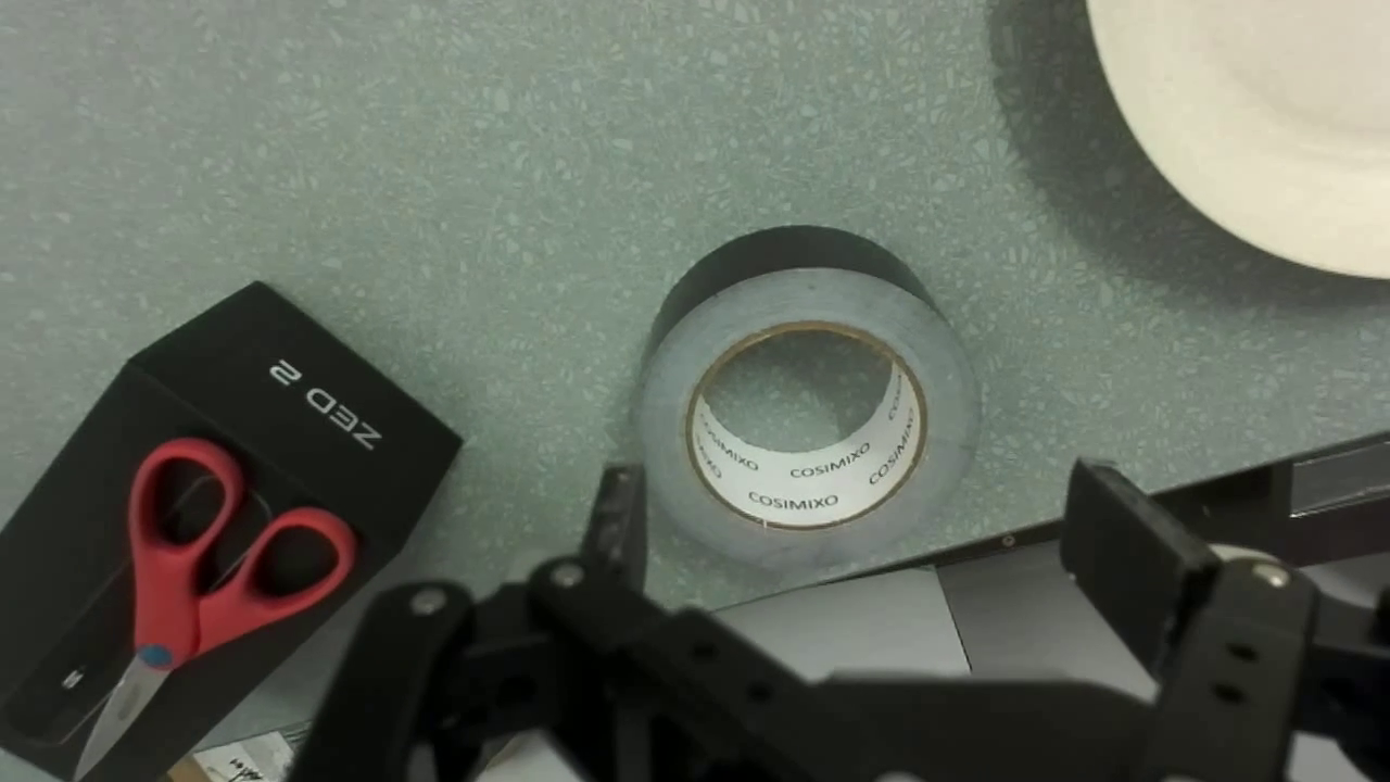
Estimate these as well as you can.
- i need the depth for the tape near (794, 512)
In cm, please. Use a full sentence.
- The distance from the camera to the tape near (794, 512) is 29.7 cm.
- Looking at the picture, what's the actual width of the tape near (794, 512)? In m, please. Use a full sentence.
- The physical width of the tape near (794, 512) comes out to 0.111 m.
